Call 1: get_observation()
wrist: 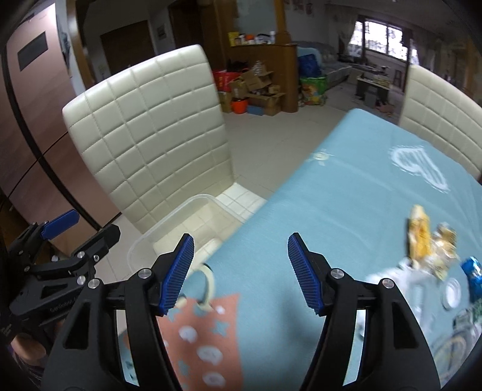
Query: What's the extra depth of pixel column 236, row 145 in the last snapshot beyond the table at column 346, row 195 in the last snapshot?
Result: Approx. 4.9 ft
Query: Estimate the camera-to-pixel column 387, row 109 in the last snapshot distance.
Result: Approx. 6.5 ft
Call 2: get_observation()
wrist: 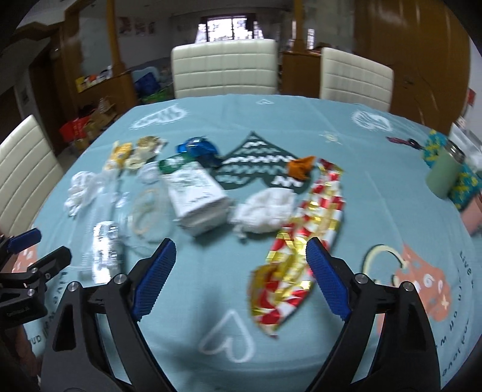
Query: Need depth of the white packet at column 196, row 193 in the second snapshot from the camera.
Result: Approx. 0.6 ft
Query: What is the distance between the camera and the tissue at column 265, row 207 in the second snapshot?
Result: Approx. 0.6 ft
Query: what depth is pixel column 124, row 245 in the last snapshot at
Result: Approx. 0.6 ft
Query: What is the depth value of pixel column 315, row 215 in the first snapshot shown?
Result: Approx. 0.7 ft
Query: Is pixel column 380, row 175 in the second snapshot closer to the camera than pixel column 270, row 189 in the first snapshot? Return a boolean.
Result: True
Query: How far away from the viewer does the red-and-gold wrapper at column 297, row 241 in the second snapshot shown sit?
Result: Approx. 0.6 ft
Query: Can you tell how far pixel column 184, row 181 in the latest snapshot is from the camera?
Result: Approx. 0.7 ft
